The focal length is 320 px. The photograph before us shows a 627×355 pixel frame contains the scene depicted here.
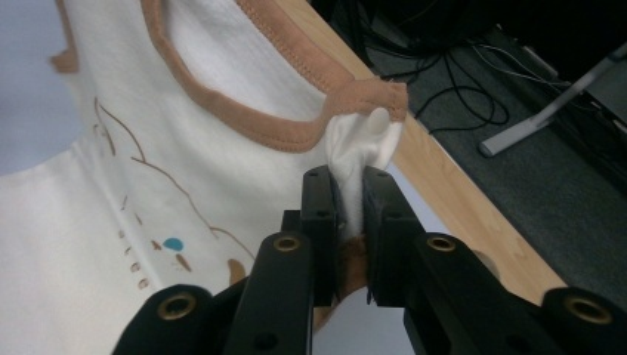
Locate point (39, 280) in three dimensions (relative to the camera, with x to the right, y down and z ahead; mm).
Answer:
(-203, 76, 236)

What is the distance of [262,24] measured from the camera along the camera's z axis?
0.327 ft

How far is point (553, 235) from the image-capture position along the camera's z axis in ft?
3.94

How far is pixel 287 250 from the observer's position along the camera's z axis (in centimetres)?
6.8

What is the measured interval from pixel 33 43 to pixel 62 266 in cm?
26.4

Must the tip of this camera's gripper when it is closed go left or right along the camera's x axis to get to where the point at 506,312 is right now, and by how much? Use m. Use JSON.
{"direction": "right", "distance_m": 0.022}

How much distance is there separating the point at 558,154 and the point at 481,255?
1.44 meters

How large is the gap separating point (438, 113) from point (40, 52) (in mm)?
1369

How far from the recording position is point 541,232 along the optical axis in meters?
1.20

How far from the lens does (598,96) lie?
1287 mm

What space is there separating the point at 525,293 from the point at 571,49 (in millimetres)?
1918

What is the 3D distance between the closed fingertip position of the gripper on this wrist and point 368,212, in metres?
0.03

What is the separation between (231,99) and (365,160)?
0.169ft

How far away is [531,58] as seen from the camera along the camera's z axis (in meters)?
1.82

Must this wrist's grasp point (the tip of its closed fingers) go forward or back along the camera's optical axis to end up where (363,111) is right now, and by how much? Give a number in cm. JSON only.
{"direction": "back", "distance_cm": 2.1}

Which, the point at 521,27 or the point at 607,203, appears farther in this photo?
the point at 521,27

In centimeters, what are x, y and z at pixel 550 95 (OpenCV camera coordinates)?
(124.4, -42.7, 166.7)

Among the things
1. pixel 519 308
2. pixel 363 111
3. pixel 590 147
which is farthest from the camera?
pixel 590 147

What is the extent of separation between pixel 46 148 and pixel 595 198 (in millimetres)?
1785

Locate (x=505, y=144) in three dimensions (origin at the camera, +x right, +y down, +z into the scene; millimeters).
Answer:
(809, -138, 1347)

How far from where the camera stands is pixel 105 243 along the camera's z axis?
0.26 meters

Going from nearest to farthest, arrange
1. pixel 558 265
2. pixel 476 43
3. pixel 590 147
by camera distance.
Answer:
pixel 558 265 → pixel 590 147 → pixel 476 43

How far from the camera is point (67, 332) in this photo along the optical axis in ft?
0.73

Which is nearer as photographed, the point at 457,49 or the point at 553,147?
the point at 553,147

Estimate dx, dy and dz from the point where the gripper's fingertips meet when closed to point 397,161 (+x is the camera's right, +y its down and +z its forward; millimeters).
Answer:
(96, -25, 290)

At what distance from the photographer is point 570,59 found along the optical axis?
1697 mm
